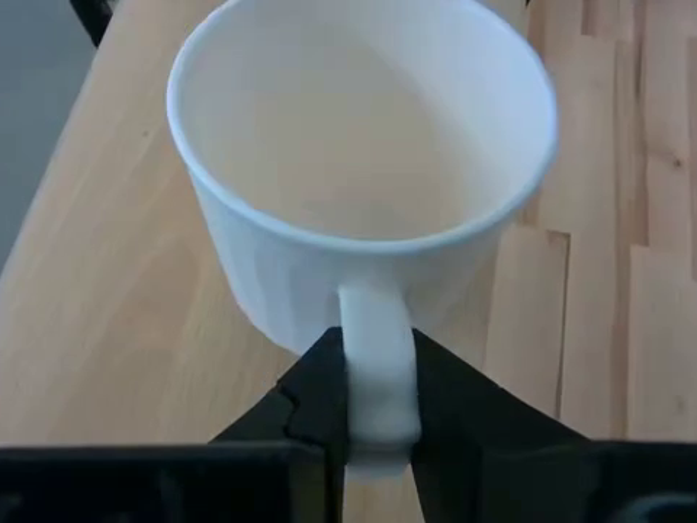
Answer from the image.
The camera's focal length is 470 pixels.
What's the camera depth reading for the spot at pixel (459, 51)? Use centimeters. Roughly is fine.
13

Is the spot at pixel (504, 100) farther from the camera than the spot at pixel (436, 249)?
yes

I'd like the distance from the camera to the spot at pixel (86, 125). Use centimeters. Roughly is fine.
21

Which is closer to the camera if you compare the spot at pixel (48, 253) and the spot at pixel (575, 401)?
spot at pixel (48, 253)

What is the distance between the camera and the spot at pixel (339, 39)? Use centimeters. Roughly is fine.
14

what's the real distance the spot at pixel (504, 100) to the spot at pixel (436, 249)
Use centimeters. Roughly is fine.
5

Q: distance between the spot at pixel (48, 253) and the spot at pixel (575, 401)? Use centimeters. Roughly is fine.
32

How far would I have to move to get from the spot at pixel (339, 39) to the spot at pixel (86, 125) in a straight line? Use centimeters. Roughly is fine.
14

